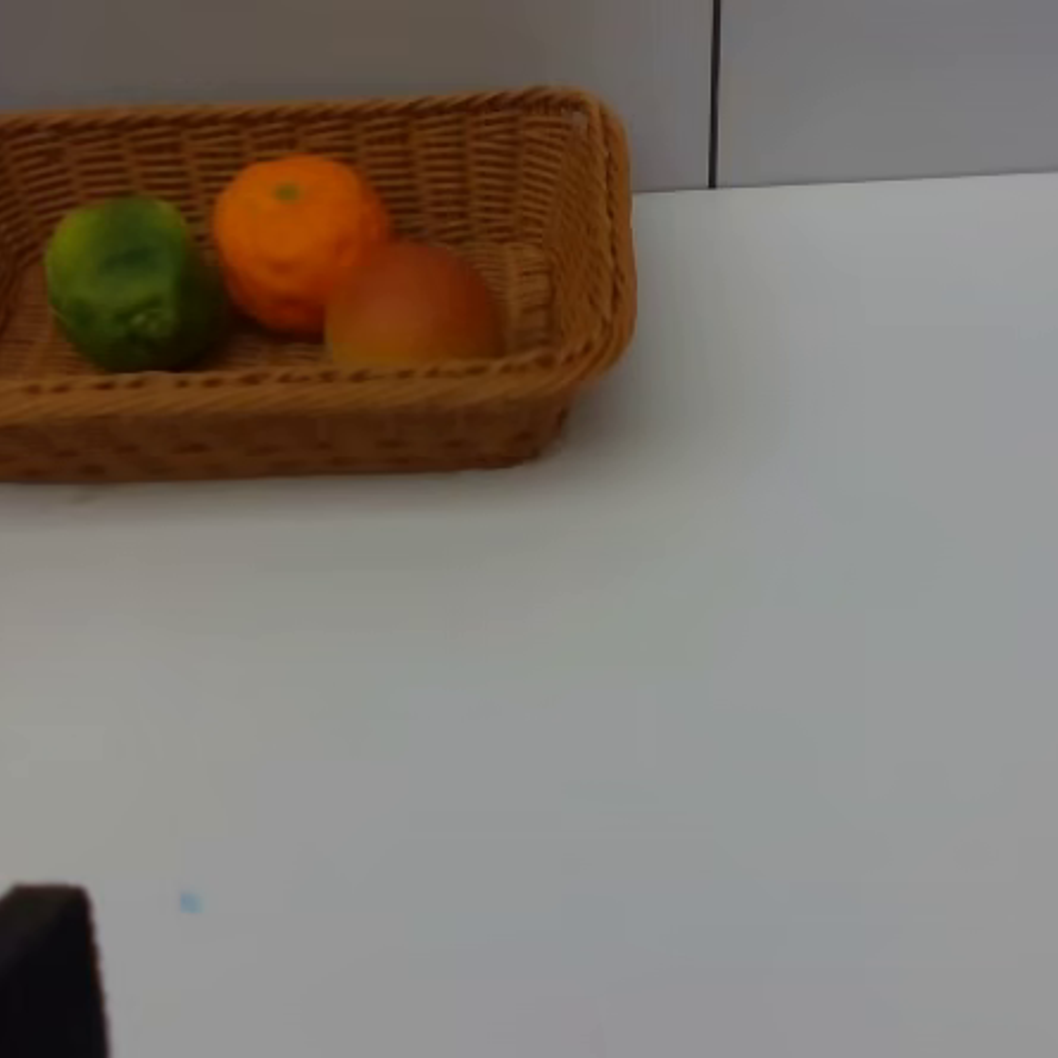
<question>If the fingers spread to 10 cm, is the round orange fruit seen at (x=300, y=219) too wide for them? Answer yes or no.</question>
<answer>no</answer>
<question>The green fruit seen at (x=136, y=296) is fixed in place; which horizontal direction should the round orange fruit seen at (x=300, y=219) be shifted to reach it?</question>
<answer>left</answer>
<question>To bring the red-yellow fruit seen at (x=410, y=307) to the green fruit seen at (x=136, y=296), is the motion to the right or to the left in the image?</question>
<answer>left</answer>
